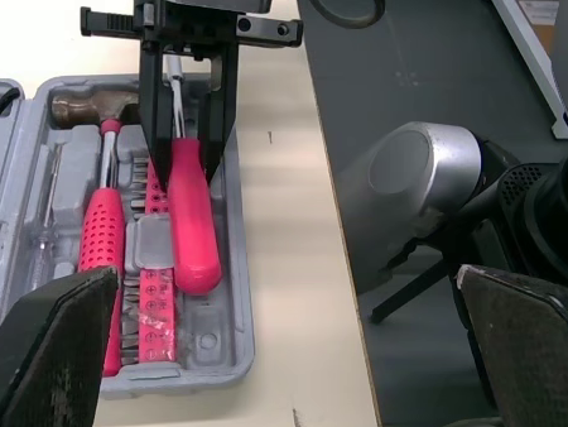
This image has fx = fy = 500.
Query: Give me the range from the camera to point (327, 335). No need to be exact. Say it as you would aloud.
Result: Two hundred thirty-nine millimetres
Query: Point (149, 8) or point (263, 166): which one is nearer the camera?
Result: Point (149, 8)
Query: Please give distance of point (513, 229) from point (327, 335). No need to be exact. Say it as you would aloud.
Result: One hundred seventy-four millimetres
